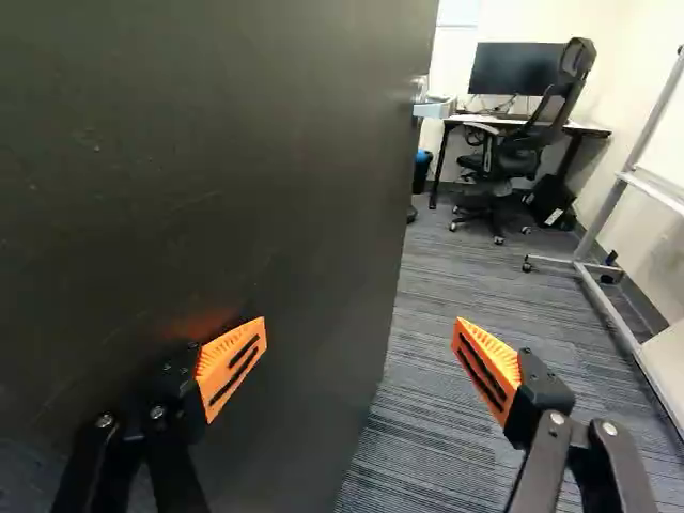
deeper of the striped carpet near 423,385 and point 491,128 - Point 491,128
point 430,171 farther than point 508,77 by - 0.83 m
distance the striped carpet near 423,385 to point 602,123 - 2.58 m
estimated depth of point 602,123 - 2.00 m
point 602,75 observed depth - 2.03 m
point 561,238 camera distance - 2.10 m
